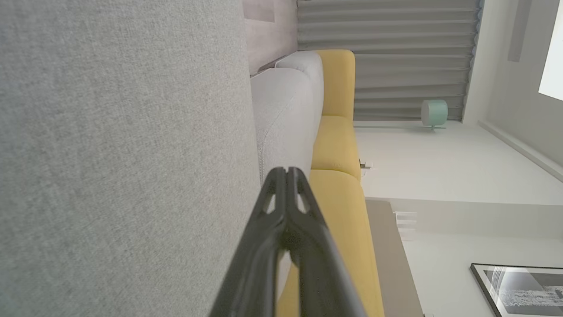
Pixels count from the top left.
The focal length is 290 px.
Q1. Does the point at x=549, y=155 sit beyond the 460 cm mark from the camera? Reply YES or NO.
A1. NO.

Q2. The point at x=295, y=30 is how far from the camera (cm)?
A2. 317.4 cm.

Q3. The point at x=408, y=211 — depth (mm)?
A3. 1987 mm.

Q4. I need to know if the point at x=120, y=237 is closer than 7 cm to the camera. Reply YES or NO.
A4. NO.

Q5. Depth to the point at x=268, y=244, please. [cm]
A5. 7.1 cm.

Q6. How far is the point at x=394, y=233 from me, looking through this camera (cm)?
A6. 166.9 cm.

